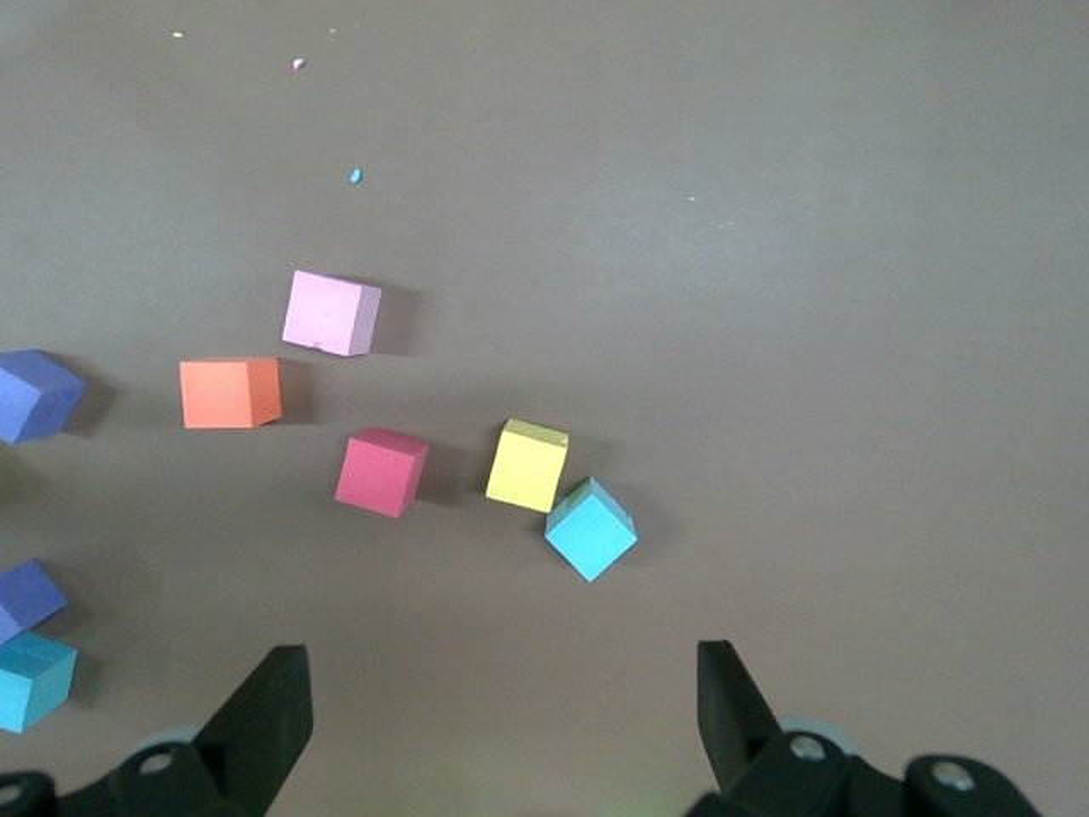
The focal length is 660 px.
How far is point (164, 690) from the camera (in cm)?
69.2
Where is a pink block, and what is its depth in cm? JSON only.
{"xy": [330, 310], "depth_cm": 56.2}
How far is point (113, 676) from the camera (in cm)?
69.3
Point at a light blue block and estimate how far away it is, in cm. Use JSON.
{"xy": [36, 664], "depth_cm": 65.2}
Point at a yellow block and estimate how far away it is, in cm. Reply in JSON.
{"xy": [531, 455], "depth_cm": 57.2}
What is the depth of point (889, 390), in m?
0.604
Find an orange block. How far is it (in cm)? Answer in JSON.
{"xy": [228, 392], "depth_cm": 57.6}
